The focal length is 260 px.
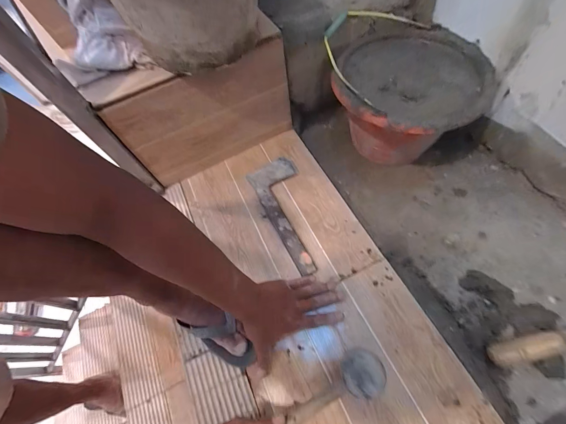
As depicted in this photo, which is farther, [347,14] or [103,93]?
[347,14]

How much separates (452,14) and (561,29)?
0.641 feet

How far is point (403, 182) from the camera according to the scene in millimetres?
623

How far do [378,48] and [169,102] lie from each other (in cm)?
46.6

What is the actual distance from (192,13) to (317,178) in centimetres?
38.3

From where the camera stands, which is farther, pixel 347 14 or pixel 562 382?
pixel 347 14

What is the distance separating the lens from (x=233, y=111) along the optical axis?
0.579 metres

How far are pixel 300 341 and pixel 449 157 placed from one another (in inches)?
22.90

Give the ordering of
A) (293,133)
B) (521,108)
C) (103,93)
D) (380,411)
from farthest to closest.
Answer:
1. (293,133)
2. (521,108)
3. (103,93)
4. (380,411)

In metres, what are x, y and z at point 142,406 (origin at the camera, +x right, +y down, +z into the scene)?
(-0.349, 0.482, 0.653)

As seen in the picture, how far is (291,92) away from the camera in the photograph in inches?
25.24

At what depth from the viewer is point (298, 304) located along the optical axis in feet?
1.491

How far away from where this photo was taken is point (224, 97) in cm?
53.9

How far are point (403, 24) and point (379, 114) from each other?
26.6cm

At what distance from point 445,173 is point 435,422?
19.25 inches

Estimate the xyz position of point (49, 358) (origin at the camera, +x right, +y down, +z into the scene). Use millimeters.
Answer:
(-948, 592, 1066)

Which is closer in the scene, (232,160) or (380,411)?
(380,411)

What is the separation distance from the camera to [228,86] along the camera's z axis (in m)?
0.526

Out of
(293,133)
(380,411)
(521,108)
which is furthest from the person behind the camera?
(293,133)

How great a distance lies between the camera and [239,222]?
58.1cm

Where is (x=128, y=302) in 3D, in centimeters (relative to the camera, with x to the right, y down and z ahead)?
(-45.3, 26.4, 77.0)

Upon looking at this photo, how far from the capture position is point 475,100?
1.552 feet

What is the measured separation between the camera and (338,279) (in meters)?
0.507
